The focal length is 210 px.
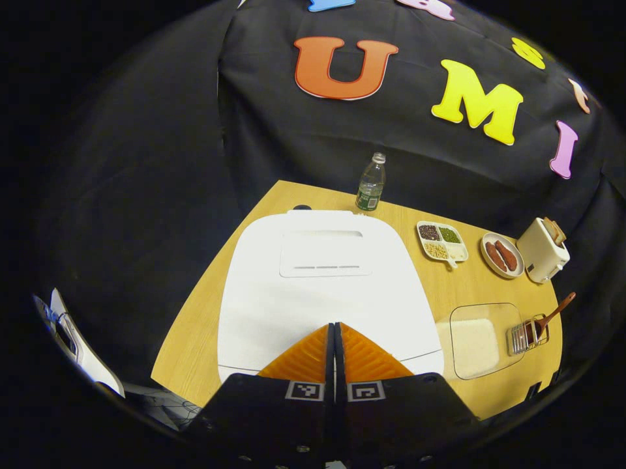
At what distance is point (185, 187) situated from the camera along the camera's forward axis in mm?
579

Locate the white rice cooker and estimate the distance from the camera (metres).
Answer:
(315,280), 0.208 metres

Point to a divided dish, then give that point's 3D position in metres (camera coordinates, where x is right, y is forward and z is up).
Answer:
(443, 241), at (0.352, 0.485, -0.021)

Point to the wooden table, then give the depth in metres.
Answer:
(199, 325), 0.313 metres

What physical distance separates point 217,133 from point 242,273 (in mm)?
633

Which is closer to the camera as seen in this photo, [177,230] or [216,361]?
[216,361]

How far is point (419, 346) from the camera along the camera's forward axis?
0.15 meters

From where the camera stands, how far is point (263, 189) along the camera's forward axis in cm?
78.0

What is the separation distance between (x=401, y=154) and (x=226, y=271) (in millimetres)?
618

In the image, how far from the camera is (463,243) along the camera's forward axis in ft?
1.57

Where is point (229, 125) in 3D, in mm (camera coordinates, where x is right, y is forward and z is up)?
(-310, 597, 431)

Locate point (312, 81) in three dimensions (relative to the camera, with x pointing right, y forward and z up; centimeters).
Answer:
(-2.6, 47.5, 53.8)

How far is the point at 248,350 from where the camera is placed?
0.15m

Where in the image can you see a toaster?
[543,250]

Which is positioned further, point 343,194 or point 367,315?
point 343,194

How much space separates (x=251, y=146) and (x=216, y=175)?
0.17 m

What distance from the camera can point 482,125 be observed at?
1.355ft

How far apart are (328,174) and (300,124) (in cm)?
21.8

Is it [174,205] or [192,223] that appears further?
[192,223]

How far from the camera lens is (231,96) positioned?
20.49 inches

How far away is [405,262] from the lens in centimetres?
22.5

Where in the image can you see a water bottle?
[371, 182]

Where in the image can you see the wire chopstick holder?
(526, 335)
